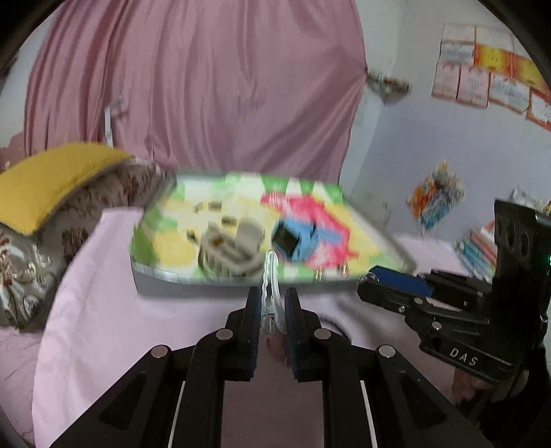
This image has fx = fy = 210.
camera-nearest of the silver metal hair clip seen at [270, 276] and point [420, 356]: The silver metal hair clip seen at [270, 276].
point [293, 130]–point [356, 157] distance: 532 mm.
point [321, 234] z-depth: 294 mm.
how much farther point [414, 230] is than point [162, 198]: 743 mm.
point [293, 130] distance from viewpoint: 1183 mm.
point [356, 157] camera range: 1387 mm.
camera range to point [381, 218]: 1275 mm.
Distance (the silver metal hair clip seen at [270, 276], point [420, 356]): 201 mm.
